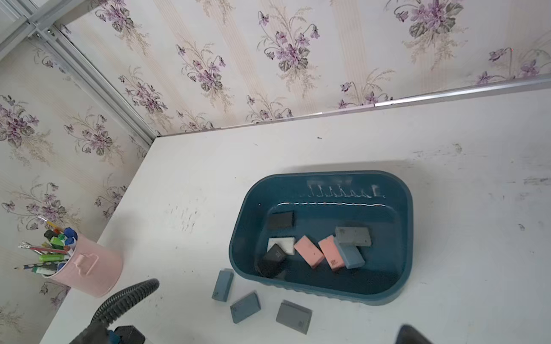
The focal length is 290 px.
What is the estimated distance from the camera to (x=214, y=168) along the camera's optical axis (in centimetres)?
65.5

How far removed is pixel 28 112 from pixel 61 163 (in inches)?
5.13

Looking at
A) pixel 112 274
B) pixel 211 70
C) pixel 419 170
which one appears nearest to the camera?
pixel 419 170

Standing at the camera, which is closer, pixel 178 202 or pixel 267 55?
pixel 267 55

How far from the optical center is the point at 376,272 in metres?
0.393

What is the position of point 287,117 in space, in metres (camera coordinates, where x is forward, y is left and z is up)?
(0.683, -0.024, 0.118)

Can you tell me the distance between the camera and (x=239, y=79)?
0.642 metres

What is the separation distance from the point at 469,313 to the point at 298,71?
455mm

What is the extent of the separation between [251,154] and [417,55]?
1.133ft

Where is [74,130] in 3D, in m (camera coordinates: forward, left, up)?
(0.700, 0.529, 0.102)

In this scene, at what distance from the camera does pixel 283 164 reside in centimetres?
57.6

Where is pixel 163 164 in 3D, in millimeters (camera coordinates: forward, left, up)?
(750, 306, 18)

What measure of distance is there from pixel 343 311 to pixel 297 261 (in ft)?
0.302

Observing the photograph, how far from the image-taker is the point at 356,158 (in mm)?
518

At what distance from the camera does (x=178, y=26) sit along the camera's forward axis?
0.581m

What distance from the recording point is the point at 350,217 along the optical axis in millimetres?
451

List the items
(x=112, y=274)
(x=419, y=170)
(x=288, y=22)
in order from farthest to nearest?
(x=112, y=274), (x=288, y=22), (x=419, y=170)

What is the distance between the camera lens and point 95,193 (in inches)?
29.37

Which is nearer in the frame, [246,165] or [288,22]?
[288,22]

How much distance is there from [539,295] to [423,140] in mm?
234

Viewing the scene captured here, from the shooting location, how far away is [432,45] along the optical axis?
504 mm

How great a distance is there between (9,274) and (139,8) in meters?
0.609

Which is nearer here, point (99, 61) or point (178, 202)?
point (178, 202)
